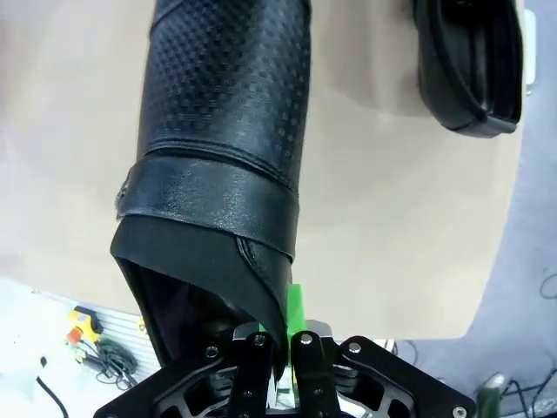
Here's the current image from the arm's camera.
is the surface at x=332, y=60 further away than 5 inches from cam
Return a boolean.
true

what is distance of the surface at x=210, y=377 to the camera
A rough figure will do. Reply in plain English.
The range from the camera to the surface at x=210, y=377 is 9 centimetres.

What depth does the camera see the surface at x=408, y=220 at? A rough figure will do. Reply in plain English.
The camera is separated from the surface at x=408, y=220 by 30 centimetres.

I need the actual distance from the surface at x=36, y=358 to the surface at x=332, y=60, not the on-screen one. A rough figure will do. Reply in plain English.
In the real scene, the surface at x=36, y=358 and the surface at x=332, y=60 are separated by 98 centimetres, point to point.

